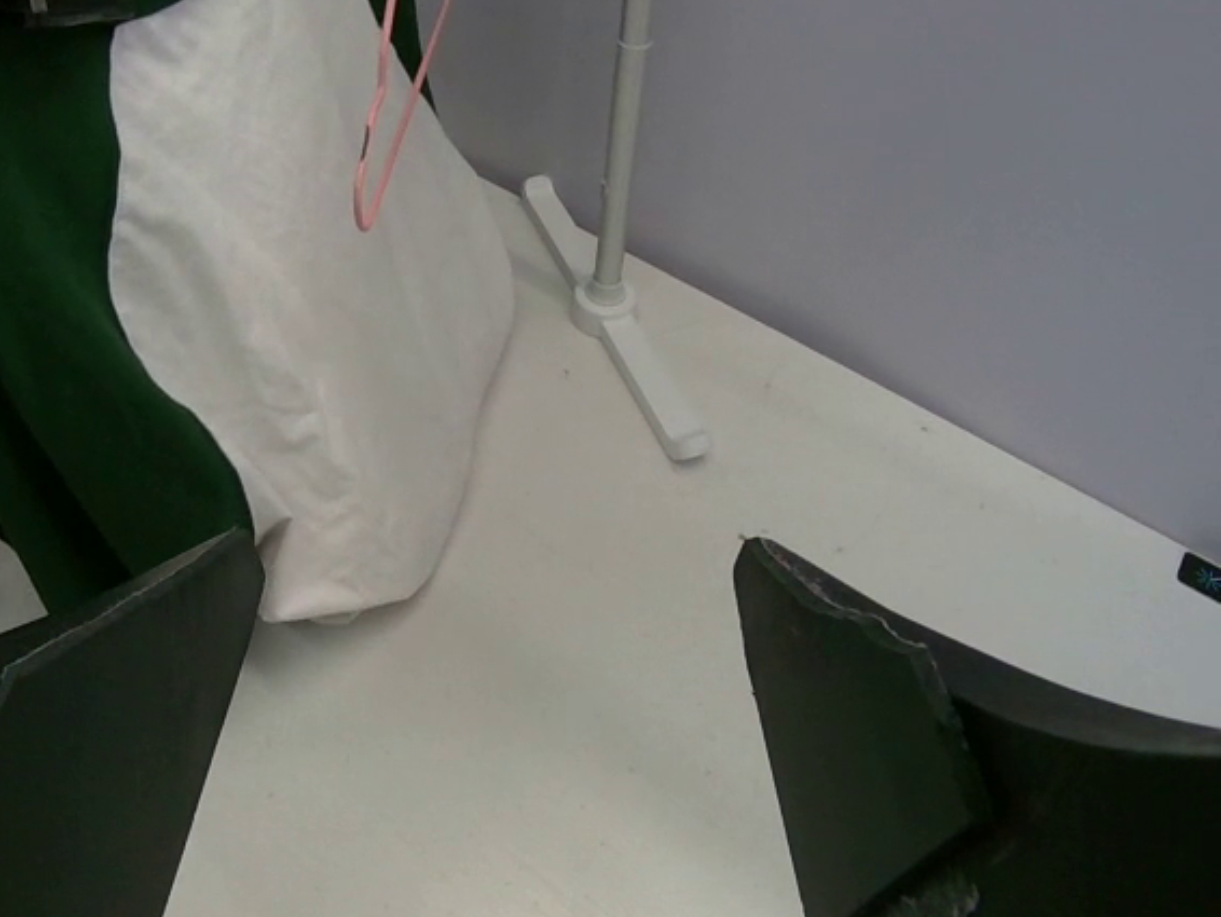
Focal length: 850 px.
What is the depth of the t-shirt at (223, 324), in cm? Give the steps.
Real span ≈ 32.2 cm
Endpoints: (118, 27), (326, 615)
Span in the image = √((326 − 118)² + (615 − 27)²) = 624 px
Depth = focal length × real span / span in the image = 850 × 32.2 / 624 = 43.9 cm
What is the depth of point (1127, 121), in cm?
52.1
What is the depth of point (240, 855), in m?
0.482
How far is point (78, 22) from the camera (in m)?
0.334
